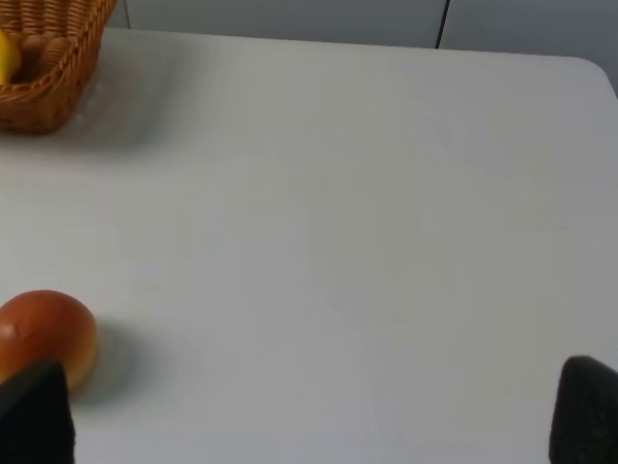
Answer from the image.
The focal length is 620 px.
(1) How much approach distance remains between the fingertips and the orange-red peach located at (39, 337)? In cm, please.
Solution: 21.2
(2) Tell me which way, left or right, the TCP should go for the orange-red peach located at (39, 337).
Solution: left
